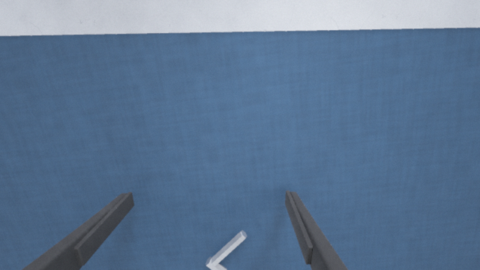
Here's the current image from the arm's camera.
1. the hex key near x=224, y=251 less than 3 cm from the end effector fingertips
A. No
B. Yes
A
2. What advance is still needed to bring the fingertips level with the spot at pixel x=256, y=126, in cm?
0.7 cm
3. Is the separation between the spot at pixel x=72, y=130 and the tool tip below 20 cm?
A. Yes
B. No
A
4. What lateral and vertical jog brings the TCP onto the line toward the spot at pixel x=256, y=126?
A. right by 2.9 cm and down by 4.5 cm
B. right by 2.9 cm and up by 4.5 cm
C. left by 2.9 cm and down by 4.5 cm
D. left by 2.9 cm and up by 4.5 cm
B
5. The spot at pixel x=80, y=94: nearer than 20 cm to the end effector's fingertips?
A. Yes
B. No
A
